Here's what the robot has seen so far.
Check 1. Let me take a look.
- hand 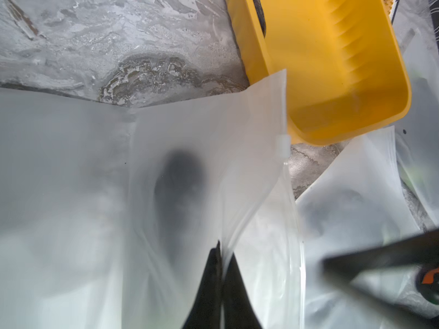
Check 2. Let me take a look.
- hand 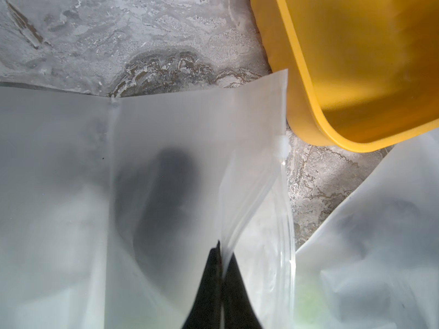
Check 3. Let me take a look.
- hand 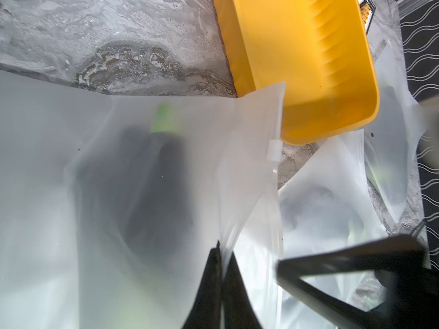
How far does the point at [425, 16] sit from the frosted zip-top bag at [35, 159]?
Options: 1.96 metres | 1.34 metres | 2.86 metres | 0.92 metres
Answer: 0.92 metres
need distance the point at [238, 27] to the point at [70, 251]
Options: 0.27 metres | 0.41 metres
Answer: 0.27 metres
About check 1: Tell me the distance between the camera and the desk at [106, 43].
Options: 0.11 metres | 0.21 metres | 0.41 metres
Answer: 0.21 metres
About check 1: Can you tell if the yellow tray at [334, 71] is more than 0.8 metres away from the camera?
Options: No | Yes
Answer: No
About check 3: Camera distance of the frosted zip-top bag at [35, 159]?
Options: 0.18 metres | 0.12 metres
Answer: 0.18 metres
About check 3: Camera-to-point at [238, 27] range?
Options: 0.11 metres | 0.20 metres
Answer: 0.20 metres
